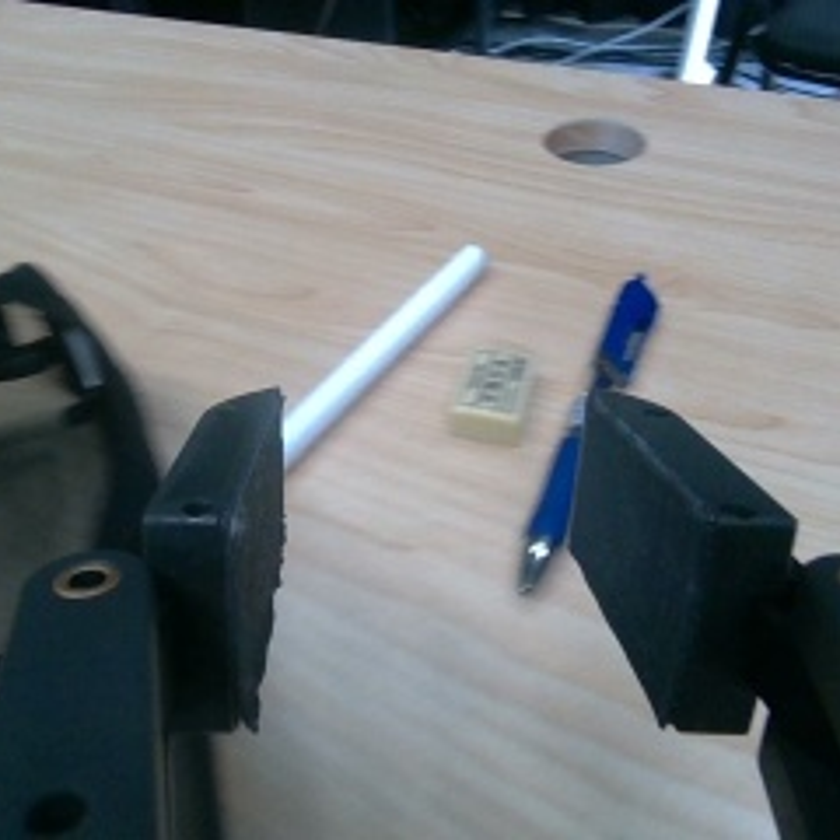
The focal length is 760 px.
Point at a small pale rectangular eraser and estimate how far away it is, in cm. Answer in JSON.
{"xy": [488, 411], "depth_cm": 24.0}
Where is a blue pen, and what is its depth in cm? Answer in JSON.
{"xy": [631, 316], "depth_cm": 27.2}
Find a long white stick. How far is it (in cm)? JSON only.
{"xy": [365, 365], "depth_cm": 26.3}
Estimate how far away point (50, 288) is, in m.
0.227
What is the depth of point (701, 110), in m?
0.395
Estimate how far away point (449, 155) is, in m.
0.382
